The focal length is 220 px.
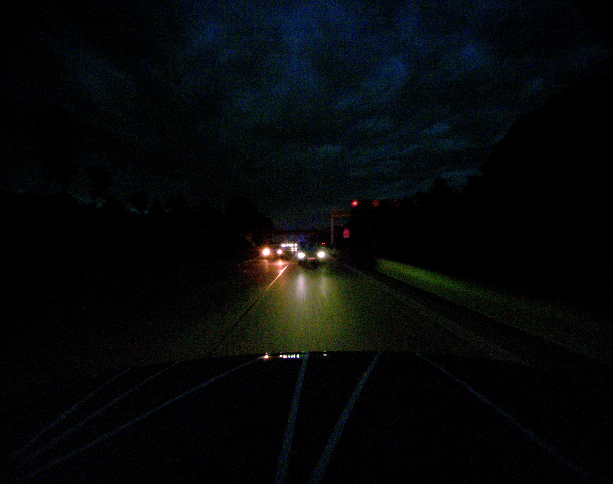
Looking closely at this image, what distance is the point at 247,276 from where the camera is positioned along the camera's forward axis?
36.1 ft

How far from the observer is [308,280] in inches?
367

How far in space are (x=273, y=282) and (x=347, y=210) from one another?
33903 millimetres

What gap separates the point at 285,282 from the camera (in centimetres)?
917

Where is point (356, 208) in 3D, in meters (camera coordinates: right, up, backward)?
(8.83, 6.56, -39.09)

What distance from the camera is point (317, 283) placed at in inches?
338

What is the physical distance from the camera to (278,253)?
891 inches

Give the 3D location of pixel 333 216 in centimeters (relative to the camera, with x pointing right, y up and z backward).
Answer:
(481, 525, -4001)

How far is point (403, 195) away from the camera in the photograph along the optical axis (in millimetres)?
39118

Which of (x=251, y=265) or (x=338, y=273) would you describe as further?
(x=251, y=265)

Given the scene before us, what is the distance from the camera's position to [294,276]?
10.7 meters

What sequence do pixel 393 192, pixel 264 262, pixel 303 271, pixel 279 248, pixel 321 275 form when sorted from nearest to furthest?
pixel 321 275 → pixel 303 271 → pixel 264 262 → pixel 279 248 → pixel 393 192

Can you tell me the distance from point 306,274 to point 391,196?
3423 cm

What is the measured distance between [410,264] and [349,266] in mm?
6437

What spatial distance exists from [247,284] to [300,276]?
263cm

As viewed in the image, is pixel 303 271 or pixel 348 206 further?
pixel 348 206

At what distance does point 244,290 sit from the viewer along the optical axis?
774cm

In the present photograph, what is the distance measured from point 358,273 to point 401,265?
284 cm

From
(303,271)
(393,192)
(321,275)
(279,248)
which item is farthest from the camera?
(393,192)

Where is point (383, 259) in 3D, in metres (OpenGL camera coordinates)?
(3.59, -0.71, -10.16)

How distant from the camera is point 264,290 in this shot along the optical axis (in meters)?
7.69

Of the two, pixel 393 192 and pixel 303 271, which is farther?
pixel 393 192

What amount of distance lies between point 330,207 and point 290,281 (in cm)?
3302
